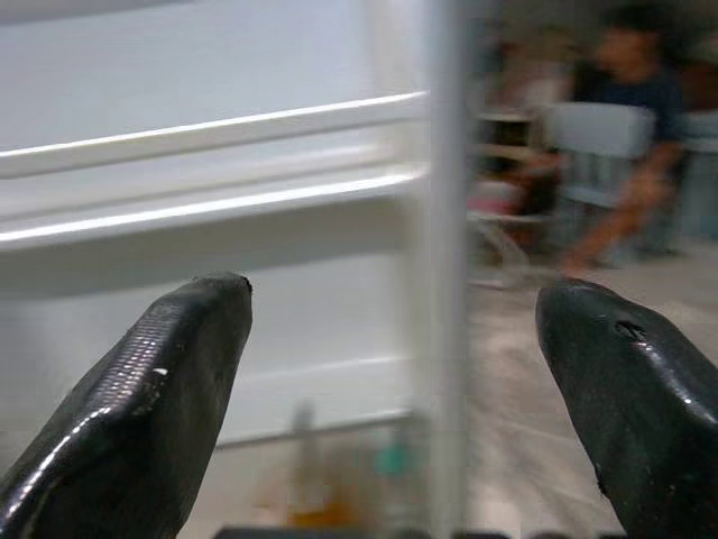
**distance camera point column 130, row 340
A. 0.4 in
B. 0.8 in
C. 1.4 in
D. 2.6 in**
D. 2.6 in

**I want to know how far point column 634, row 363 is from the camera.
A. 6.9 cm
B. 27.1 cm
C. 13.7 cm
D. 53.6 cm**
A. 6.9 cm

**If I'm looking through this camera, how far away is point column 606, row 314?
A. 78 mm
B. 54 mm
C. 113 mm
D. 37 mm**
A. 78 mm

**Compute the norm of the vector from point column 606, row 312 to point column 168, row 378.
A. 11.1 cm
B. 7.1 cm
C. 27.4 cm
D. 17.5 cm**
B. 7.1 cm

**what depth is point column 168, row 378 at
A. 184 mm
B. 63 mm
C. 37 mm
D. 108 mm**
B. 63 mm

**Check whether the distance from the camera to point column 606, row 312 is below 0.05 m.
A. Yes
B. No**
B. No

